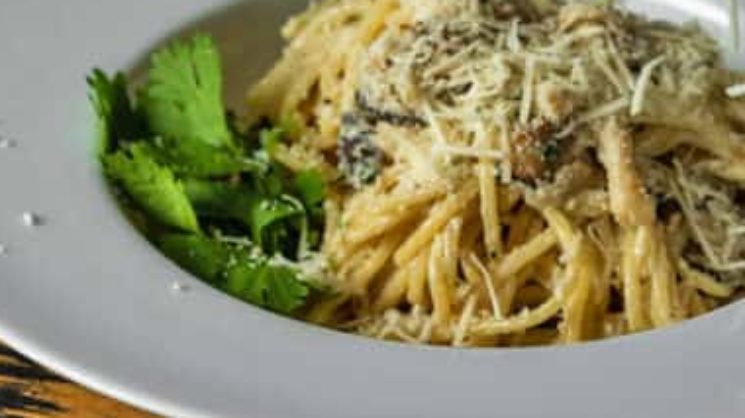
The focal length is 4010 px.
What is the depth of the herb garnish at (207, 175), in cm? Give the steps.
Endpoints: (117, 73), (303, 318)
Physical size: about 6.9 cm
Size in the image = sqrt((303 - 117)^2 + (318 - 73)^2) = 308 px
Depth = focal length * physical size / size in the image = 4010 * 6.9 / 308 = 89.8 cm
